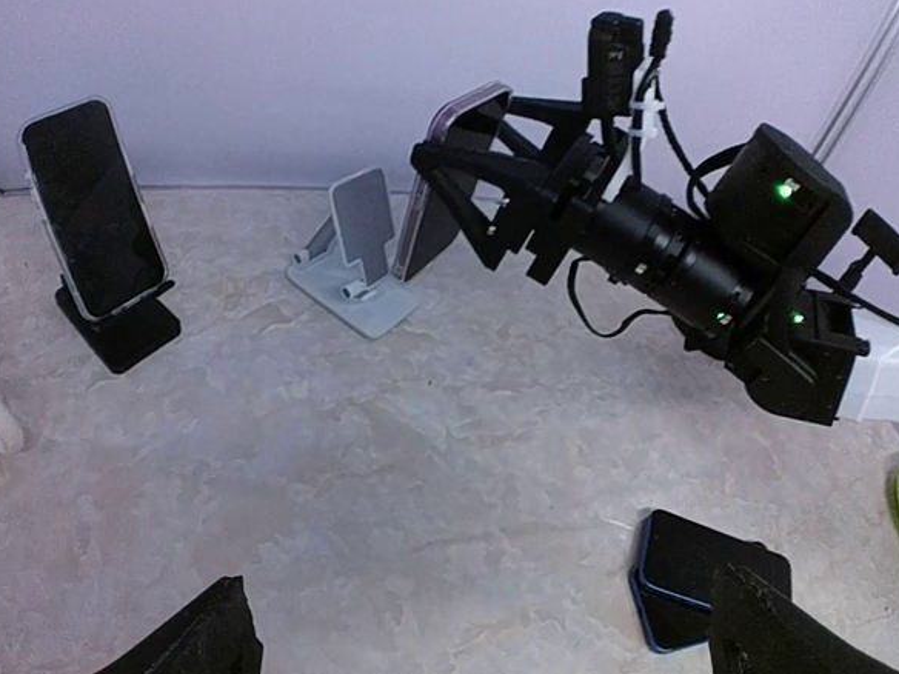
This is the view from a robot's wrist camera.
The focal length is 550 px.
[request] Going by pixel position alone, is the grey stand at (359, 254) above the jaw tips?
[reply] yes
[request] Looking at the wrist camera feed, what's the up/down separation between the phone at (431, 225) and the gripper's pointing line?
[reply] 0.001 metres up
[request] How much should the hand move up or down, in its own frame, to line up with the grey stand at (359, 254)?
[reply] 0.037 metres down
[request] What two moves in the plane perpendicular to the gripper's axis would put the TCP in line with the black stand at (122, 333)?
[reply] 0.277 metres to the left, 0.068 metres down
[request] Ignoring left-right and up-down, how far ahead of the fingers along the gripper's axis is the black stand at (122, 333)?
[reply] 0.269 metres
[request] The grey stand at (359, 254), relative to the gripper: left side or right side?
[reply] left
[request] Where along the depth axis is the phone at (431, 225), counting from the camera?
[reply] 0.350 metres
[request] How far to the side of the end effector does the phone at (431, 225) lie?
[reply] 0.029 metres to the left
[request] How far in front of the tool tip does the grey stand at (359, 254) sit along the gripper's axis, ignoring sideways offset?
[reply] 0.347 metres
